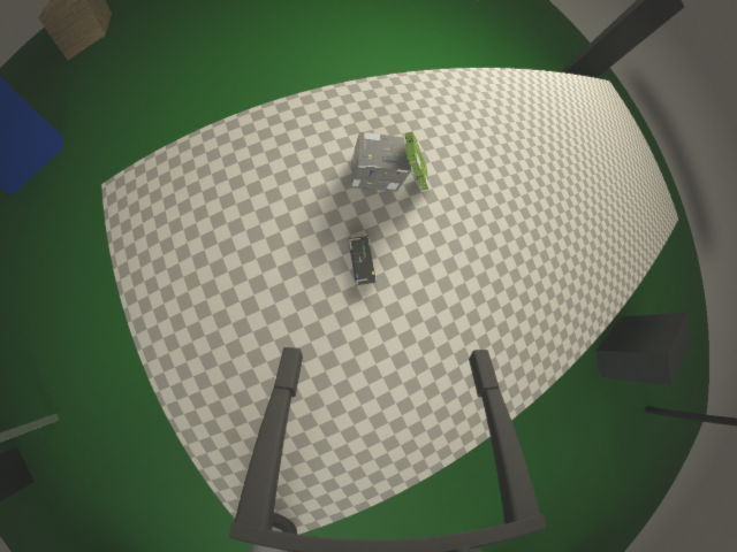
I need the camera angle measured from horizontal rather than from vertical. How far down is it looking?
76 deg

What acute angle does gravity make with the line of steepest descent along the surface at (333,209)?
90 deg

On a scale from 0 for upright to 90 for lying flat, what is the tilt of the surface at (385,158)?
90 deg

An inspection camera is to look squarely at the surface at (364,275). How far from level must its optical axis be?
90 deg

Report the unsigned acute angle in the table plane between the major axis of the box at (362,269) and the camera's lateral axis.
80 deg

